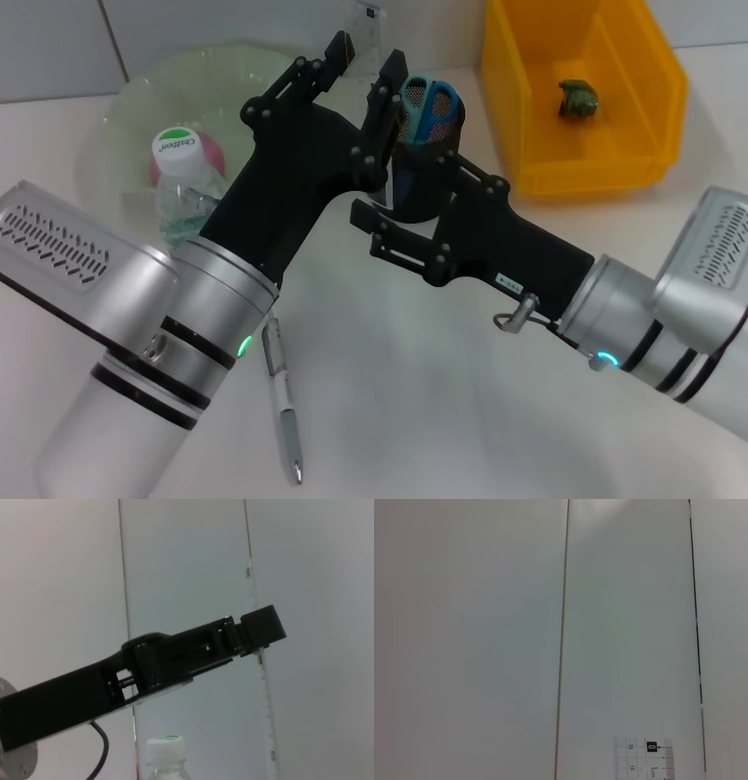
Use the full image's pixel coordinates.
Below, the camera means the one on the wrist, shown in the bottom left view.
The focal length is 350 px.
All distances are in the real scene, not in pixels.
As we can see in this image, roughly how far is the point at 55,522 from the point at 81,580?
0.133 meters

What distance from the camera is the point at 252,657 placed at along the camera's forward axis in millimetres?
571

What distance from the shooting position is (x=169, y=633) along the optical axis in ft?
2.439

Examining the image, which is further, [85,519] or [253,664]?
[85,519]

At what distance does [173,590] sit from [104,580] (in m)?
0.207

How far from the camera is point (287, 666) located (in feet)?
1.706

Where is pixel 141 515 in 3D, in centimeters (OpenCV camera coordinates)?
(-11.3, -28.6, 81.4)

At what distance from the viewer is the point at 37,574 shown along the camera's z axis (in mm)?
746

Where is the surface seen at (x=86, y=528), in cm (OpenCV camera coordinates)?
(-24.2, -25.9, 82.8)

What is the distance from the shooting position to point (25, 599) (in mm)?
725

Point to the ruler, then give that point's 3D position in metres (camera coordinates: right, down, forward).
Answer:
[264, 692], at (0.114, 0.081, 0.553)

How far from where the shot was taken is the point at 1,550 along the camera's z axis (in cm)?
71.0

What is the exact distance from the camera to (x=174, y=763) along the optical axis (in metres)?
0.289

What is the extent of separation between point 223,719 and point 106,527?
0.541 metres

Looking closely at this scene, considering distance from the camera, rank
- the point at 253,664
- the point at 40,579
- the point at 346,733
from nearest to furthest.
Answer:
the point at 346,733 → the point at 253,664 → the point at 40,579

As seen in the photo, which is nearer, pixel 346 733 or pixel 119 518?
pixel 346 733

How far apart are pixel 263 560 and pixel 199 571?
0.152 meters

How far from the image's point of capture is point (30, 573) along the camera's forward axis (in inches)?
29.04
